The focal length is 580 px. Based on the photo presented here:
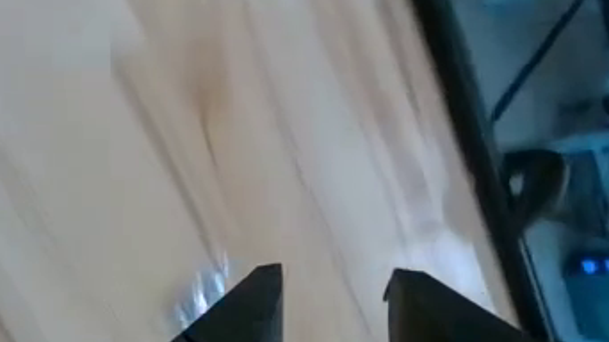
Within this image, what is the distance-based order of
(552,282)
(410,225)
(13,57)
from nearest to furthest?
(13,57) < (410,225) < (552,282)

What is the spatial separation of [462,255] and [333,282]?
15.1cm

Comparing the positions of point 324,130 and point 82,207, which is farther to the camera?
point 324,130

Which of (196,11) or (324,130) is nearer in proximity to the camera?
(196,11)

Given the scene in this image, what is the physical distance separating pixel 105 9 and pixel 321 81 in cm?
12.6

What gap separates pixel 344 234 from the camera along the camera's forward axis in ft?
0.979

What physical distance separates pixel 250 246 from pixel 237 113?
5.8 cm

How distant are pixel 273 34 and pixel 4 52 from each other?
5.22 inches

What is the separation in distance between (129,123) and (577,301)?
367.7 centimetres

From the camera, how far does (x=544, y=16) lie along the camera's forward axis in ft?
12.580

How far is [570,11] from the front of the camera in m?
4.161

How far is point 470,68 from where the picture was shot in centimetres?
42.1

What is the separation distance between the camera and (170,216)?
21.4cm

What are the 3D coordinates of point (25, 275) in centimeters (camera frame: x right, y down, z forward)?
(-8.3, 3.1, 16.9)

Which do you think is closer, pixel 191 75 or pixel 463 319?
pixel 463 319

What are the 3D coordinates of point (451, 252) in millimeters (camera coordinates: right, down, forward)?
(98, 54, 390)

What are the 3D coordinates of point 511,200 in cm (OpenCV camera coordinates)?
(15.7, 2.3, 44.5)

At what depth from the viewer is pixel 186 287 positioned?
215mm

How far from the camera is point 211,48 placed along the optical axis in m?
0.245

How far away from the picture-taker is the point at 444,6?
404mm

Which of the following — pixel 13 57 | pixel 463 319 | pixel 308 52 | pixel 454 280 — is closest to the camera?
pixel 463 319

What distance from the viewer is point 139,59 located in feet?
0.704
